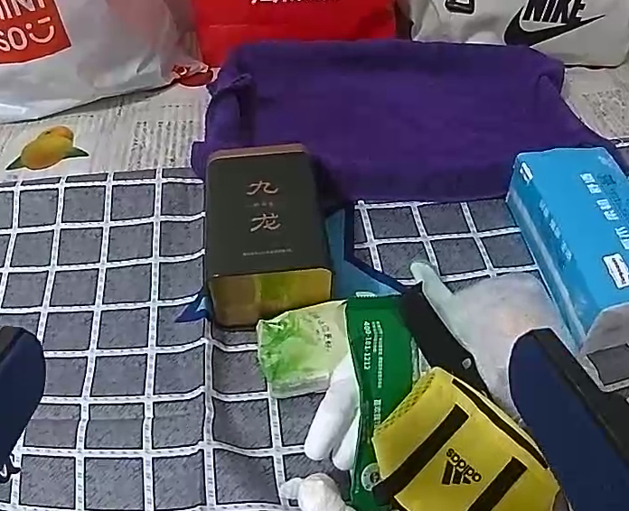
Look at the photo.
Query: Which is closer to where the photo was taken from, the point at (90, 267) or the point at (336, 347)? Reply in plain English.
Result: That would be the point at (336, 347).
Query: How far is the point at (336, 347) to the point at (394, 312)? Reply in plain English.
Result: About 4.6 centimeters.
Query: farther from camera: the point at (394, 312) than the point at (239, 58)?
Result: No
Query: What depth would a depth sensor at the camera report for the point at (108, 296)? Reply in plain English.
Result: Maybe 39.1 centimeters.
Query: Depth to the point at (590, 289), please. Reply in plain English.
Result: Estimated at 32.7 centimeters.
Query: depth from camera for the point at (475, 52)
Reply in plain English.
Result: The depth is 56.7 centimeters.
